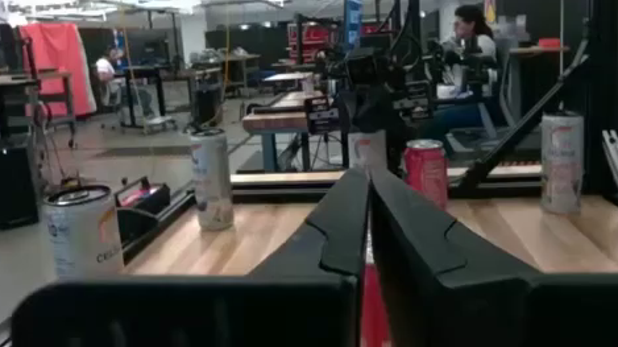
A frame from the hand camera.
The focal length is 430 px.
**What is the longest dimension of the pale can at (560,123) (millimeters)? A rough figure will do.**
157 mm

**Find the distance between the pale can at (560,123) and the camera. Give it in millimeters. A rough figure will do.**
634 mm

